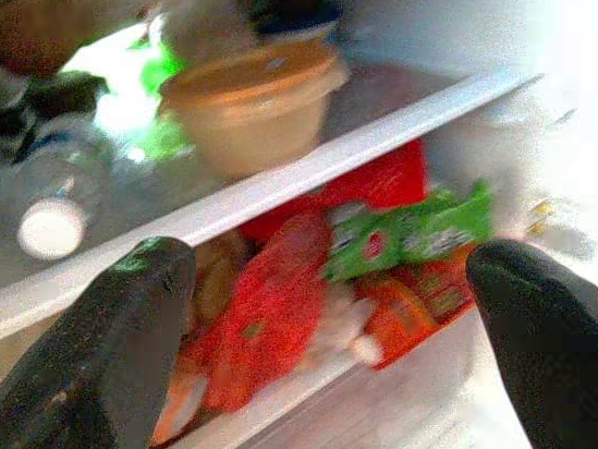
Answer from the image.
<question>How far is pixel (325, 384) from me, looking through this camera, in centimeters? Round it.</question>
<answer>Close to 37 cm.</answer>
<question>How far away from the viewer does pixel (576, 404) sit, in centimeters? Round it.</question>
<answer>7 cm, roughly.</answer>
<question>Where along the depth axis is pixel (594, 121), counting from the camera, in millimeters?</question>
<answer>Its depth is about 352 mm.</answer>
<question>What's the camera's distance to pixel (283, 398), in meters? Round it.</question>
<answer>That's 0.36 m.</answer>
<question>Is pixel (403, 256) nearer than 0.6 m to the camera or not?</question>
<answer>Yes.</answer>
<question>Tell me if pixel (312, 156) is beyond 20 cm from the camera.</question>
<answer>Yes.</answer>
